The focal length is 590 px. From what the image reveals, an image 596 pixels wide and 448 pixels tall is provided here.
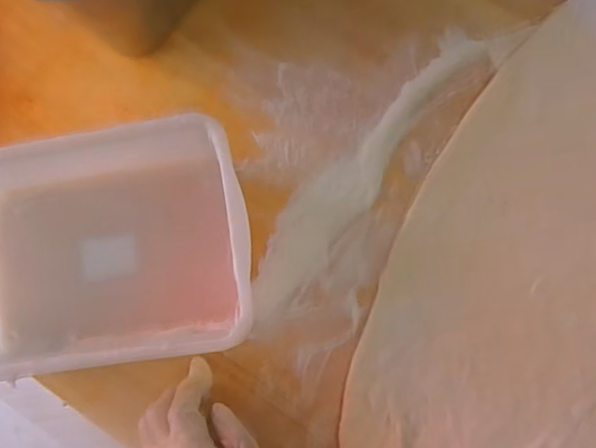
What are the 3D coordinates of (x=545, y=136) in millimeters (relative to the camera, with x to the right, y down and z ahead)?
(183, -65, 455)

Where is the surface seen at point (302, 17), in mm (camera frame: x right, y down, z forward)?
(3, -166, 479)

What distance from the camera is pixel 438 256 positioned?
0.447 meters

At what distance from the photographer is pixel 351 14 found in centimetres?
47.7

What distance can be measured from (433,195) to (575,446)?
0.201 m

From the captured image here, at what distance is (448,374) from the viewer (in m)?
0.435

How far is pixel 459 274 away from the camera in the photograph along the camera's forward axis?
0.444 metres

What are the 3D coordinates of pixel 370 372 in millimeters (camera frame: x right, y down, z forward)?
(53, 110, 438)

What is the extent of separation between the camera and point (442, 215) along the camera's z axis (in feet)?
1.482

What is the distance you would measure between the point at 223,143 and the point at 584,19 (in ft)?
0.948

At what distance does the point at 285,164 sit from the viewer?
462 mm

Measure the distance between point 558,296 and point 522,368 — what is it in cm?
5.9

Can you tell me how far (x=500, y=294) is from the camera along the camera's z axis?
0.442 m

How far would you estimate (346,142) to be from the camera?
463mm

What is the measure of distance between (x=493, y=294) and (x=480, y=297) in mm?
10

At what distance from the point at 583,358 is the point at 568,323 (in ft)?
0.088

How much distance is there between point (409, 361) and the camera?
17.25 inches

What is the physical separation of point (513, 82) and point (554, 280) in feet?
0.498
